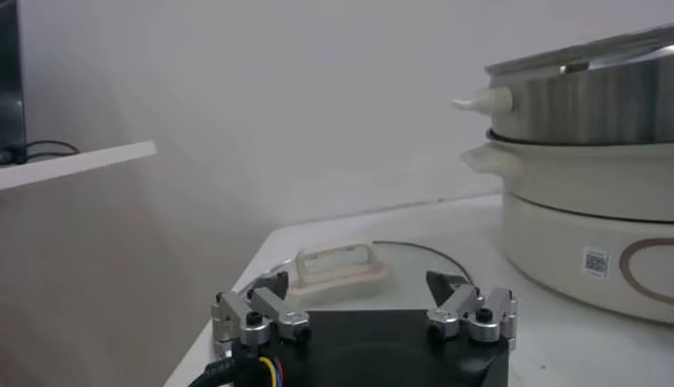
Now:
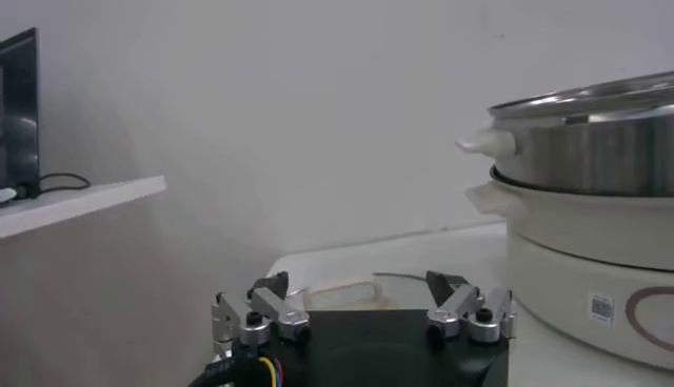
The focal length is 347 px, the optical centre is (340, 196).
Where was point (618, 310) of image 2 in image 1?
[612, 264]
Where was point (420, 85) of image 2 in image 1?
[417, 53]
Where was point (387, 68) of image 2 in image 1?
[383, 35]
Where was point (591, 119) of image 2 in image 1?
[591, 66]
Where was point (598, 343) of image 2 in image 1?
[591, 299]
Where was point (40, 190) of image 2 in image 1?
[27, 156]
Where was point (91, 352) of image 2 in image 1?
[88, 326]
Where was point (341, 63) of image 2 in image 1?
[336, 30]
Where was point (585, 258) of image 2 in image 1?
[580, 213]
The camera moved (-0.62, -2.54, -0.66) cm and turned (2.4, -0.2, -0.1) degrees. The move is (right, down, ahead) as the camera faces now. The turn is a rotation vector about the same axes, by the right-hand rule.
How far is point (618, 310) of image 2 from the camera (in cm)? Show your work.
Match in image 1: (612, 264)
Lens distortion: small
Without the rotation = (612, 264) rotated by (-2.4, 0.2, 0.1) degrees = (616, 280)
Disparity in y = 280 - 310 = -30 px
Pixels from centre = 280 - 196 = 84 px
Depth = (focal length * move down - pixels from centre * move ahead) / disparity = (347 * (-2.54) - 84 * (-0.66)) / (-30) = (-881.38 - (-55.44)) / (-30) = -825.94 / (-30) = 27.5 cm
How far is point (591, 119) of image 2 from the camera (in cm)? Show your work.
Match in image 1: (591, 66)
Lens distortion: small
Without the rotation = (591, 66) rotated by (-2.4, 0.2, 0.1) degrees = (589, 82)
Disparity in y = 82 - 119 = -37 px
Pixels from centre = 82 - 196 = -114 px
Depth = (focal length * move down - pixels from centre * move ahead) / disparity = (347 * (-2.54) - (-114) * (-0.66)) / (-37) = (-881.38 - 75.24) / (-37) = -956.62 / (-37) = 25.9 cm
